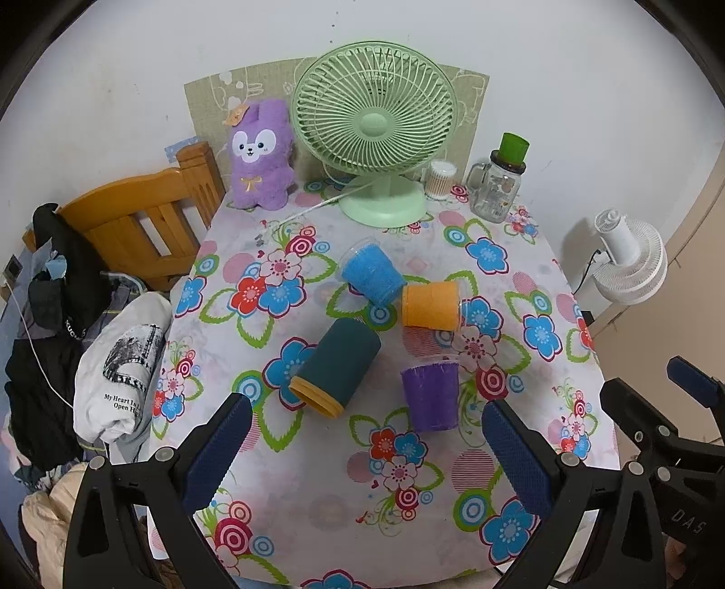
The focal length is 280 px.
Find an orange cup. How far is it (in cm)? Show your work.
Pixel: (431, 304)
Opposite edges: (401, 306), (459, 306)
Span in pixels = 459 - 401 = 58 px
True span ≈ 7.4 cm
Depth = focal length · true span / span in pixels = 280 · 7.4 / 58 = 35.7 cm
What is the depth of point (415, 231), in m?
0.495
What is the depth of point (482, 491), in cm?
27.3
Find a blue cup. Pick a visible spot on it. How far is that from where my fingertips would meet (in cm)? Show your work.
Where the fingertips would meet: pixel (364, 388), depth ≈ 13.1 cm
Blue cup: pixel (372, 272), depth ≈ 36.8 cm
Ahead = object depth - fingertip depth = 36.8 - 13.1 = 23.7 cm
Right of the fingertips ≈ 1.1 cm
Down from the fingertips ≈ -9.2 cm
Distance = √(ahead² + right² + down²) = √(23.7² + 1.1² + (-9.2)²) = 25.4 cm
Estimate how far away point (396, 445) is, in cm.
30.7
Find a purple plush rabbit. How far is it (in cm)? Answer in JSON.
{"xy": [260, 154], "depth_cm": 42.5}
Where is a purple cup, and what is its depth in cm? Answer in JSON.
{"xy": [431, 398], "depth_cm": 28.2}
